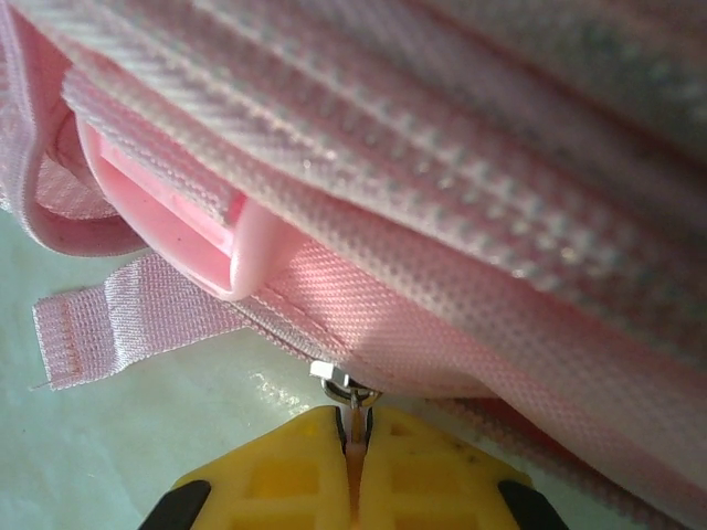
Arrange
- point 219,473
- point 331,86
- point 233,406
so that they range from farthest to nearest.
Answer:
1. point 233,406
2. point 219,473
3. point 331,86

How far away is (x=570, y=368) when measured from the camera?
1.77 inches

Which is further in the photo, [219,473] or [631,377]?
[219,473]

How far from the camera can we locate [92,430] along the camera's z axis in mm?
122

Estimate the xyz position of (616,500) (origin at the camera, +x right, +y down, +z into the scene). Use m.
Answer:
(0.043, 0.037, 0.070)

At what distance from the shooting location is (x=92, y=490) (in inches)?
4.79

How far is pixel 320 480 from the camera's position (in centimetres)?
6.4

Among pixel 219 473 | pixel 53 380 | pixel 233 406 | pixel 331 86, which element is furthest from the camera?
pixel 53 380

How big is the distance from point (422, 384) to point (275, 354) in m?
0.05

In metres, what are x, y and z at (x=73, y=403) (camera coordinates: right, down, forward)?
(-0.082, 0.039, 0.125)

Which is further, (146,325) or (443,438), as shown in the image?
(146,325)

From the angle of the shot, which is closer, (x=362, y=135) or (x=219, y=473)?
(x=362, y=135)

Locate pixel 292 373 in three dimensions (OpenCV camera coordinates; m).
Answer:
(-0.014, 0.024, 0.102)

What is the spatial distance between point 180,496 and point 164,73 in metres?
0.05

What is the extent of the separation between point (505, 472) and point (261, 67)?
6.4 cm

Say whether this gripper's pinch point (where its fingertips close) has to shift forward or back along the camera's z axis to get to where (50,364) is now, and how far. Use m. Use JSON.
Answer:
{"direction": "forward", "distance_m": 0.035}

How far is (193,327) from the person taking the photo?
11.1cm

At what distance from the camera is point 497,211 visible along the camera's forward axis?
3.9cm

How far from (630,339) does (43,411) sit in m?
0.15

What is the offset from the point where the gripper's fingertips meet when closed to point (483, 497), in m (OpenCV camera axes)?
(0.017, -0.004, -0.034)

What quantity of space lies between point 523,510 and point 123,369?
0.350 feet

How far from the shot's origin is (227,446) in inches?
4.24

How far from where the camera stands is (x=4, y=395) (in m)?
0.13

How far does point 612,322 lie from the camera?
0.04 m

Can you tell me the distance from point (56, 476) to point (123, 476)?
1.00 inches

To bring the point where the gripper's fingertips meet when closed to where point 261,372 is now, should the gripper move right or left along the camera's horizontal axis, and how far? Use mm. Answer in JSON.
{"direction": "left", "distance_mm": 23}

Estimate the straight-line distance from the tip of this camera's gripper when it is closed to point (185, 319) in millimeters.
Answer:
53
